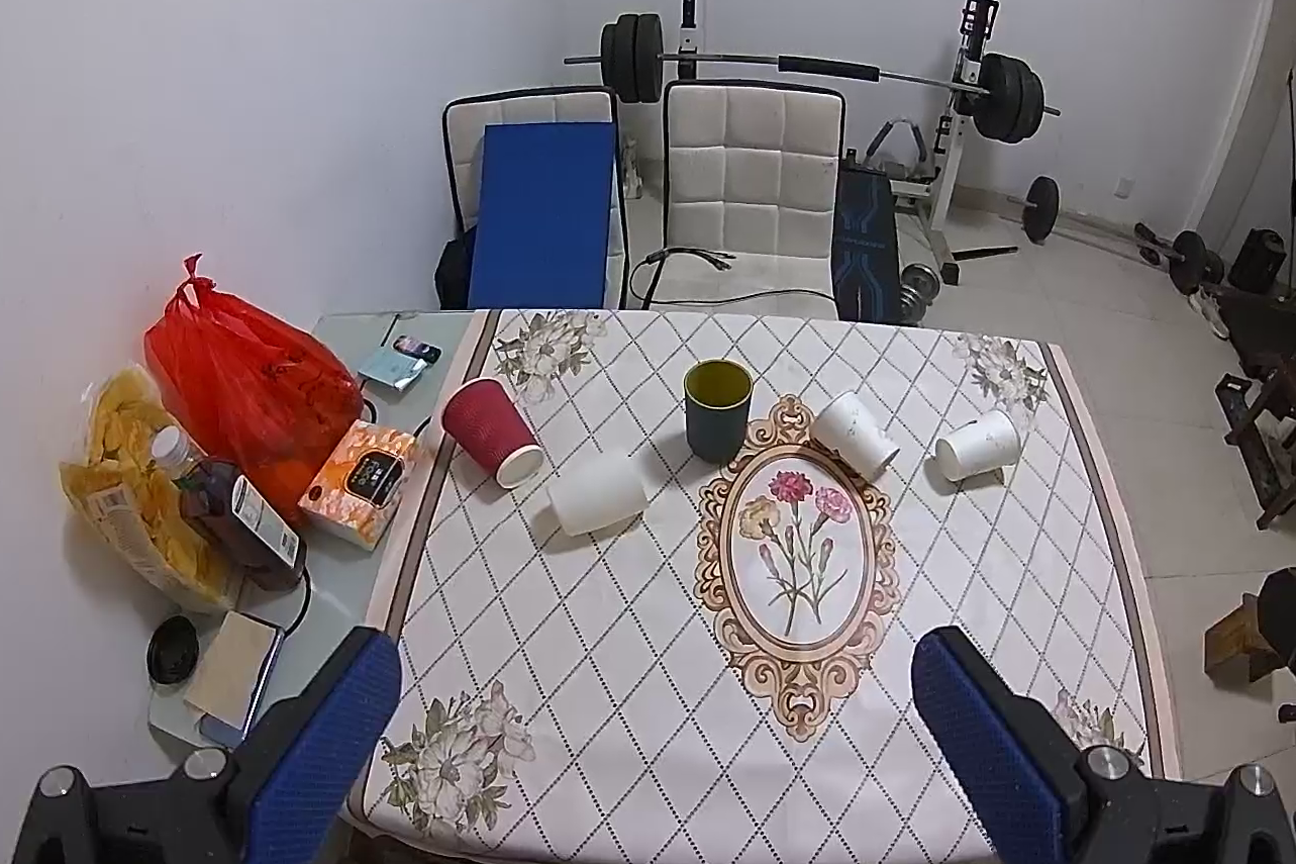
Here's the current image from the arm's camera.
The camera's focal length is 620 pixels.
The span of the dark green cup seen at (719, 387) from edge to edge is 2.6 inches.
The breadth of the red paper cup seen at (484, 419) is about 2.7 inches.
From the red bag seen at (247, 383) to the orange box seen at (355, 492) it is 7.1 inches.
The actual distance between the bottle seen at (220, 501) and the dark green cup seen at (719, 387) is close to 20.9 inches.
